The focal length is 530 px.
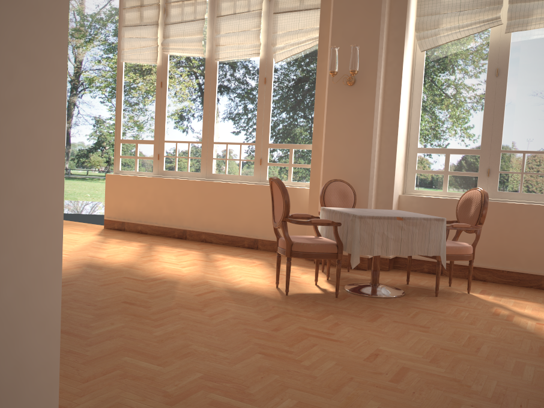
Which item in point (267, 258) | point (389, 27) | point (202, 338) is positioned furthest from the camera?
point (267, 258)

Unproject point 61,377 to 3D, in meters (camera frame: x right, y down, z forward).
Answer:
(-0.94, 0.77, 2.37)

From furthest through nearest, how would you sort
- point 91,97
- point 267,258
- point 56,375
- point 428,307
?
point 91,97 > point 267,258 > point 428,307 > point 56,375

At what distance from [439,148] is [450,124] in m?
0.27

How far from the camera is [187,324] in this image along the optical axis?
3275 millimetres

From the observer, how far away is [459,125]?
5501mm

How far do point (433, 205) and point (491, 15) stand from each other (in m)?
1.91

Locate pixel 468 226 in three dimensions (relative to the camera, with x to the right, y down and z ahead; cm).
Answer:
(165, 19, 446)

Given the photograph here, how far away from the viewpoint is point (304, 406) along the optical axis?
7.24 feet

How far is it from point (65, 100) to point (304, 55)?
4.84m

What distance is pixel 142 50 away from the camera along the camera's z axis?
7528 millimetres

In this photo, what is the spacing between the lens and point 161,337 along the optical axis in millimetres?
2996

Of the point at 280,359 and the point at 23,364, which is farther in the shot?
the point at 280,359

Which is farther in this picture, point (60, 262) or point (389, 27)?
point (389, 27)

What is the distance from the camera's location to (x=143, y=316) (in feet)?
11.1

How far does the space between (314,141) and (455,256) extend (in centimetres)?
213

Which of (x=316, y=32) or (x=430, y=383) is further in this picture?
(x=316, y=32)

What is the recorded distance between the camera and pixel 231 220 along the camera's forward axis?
673cm

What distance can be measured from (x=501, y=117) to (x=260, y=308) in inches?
128

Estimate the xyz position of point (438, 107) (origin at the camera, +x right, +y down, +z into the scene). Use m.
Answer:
(1.75, -1.01, 5.60)

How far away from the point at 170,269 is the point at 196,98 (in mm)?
2951

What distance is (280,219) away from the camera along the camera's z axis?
4178 millimetres

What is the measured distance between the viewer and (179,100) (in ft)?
23.9
